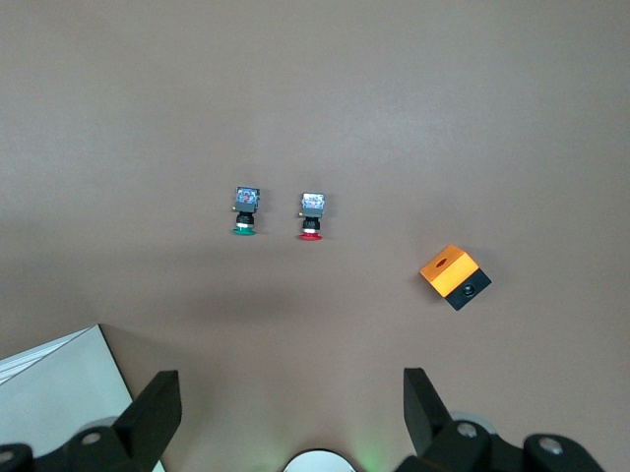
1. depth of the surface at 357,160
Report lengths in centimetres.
Estimated at 63.5 centimetres.
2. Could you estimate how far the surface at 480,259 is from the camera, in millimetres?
About 654 millimetres.
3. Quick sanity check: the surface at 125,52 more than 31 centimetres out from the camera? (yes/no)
Yes
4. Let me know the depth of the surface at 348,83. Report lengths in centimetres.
Somewhere near 61.5 centimetres.
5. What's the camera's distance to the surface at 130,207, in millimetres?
Around 659 millimetres.
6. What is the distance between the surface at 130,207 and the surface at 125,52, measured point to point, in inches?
10.1 inches or so.
